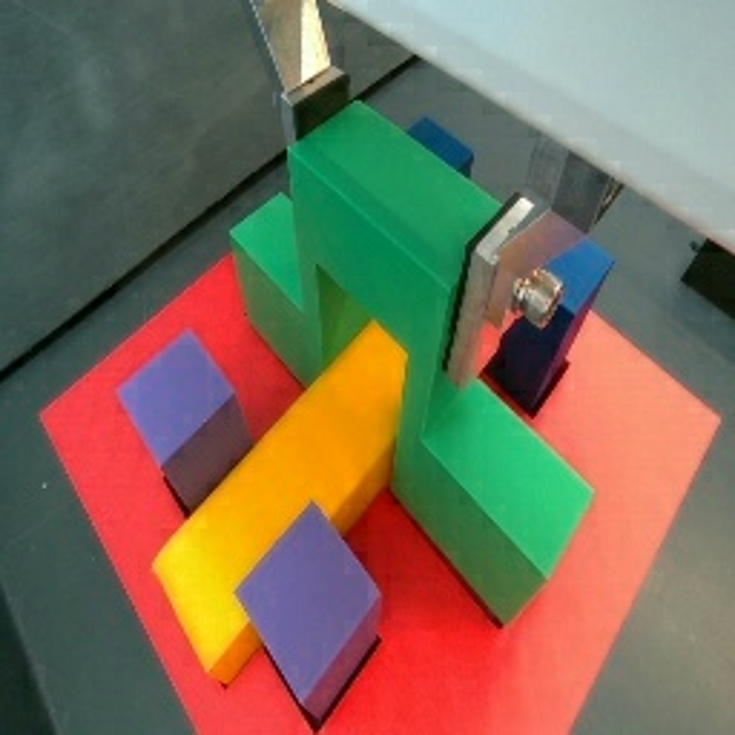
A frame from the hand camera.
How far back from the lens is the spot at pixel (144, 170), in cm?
31.3 cm.
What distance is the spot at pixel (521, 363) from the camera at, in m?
0.196 m, roughly.
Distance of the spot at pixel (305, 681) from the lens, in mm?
The spot at pixel (305, 681) sits about 117 mm away.
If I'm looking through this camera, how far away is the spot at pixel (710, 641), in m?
0.218 m or so.
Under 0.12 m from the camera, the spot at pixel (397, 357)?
No.
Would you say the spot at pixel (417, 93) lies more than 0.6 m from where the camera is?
No.
